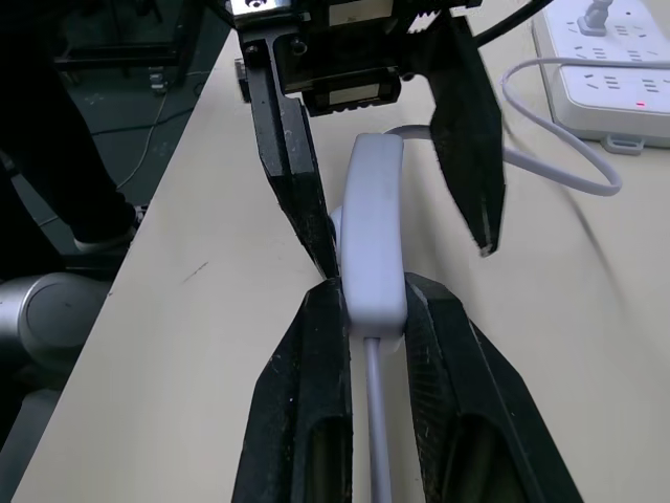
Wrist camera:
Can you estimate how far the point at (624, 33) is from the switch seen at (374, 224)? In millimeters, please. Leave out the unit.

373

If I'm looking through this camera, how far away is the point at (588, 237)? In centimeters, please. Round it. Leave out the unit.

24

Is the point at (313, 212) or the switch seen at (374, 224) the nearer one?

switch seen at (374, 224)

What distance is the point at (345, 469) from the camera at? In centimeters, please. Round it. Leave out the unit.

6

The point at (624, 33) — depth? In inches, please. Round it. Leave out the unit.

13

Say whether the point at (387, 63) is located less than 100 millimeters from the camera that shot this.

No

